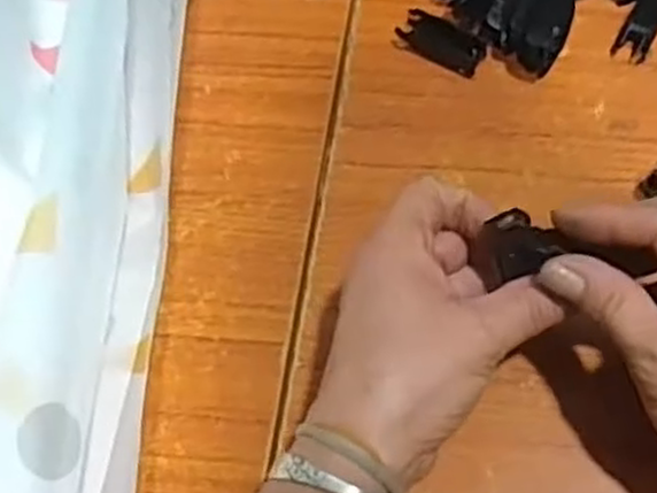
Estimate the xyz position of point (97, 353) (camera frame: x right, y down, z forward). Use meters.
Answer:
(-0.106, 0.050, 0.421)

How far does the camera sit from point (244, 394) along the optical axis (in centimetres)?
41.3

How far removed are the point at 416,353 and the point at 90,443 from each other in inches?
6.87

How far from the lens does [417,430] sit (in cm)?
31.0

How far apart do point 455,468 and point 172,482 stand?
0.128 meters

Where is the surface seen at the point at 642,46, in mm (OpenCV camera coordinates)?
(171, -109, 457)

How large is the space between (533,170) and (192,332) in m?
0.189

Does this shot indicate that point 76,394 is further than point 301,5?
No

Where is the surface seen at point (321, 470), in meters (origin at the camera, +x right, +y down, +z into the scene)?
(-0.002, 0.078, 0.301)

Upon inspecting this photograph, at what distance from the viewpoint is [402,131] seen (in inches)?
18.13

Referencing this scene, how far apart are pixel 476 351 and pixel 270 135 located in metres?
0.203

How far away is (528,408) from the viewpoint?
386 mm

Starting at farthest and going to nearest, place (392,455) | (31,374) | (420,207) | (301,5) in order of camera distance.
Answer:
(301,5) > (31,374) > (420,207) > (392,455)

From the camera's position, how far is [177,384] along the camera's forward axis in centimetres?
42.1

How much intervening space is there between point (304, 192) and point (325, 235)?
0.028m

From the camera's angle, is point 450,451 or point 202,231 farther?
point 202,231

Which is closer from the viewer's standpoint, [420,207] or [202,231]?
[420,207]

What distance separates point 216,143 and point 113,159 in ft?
0.172

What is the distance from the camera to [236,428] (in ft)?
1.336

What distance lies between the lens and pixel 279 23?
50.4 cm

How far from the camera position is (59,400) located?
39.3 cm

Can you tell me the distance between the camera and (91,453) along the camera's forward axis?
0.404 metres

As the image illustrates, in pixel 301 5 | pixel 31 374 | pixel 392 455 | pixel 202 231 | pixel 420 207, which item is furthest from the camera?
pixel 301 5
